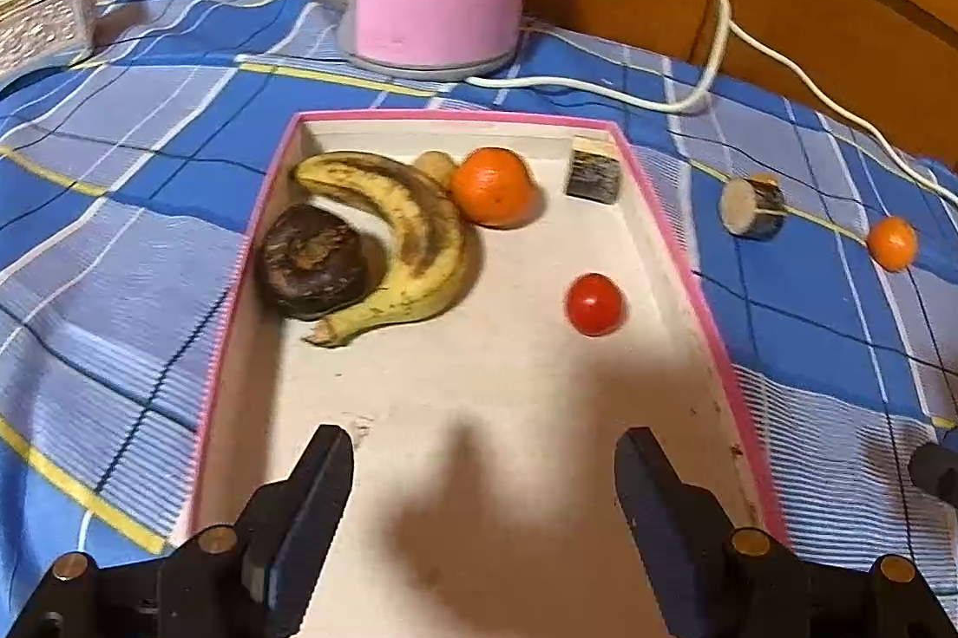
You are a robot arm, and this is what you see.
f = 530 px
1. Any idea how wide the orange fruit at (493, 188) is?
~40 mm.
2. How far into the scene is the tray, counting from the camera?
~146 mm.
